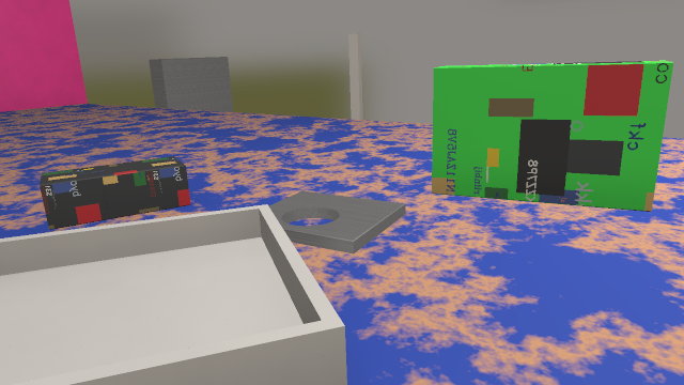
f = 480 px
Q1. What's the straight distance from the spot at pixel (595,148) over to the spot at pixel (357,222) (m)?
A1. 0.185 meters

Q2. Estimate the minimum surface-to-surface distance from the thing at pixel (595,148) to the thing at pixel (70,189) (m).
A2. 0.205 meters

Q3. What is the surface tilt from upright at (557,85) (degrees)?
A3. 0°

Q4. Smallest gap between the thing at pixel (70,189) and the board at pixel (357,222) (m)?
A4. 0.081 meters

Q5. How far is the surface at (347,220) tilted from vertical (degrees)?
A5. 90°

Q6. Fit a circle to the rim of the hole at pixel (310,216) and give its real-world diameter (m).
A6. 0.041 meters

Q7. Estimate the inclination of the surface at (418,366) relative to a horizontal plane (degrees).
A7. 0°

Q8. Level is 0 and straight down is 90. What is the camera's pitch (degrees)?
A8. 16°

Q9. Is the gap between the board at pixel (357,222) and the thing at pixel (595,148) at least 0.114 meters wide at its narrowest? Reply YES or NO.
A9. NO

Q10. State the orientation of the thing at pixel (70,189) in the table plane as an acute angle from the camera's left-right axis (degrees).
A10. 30°

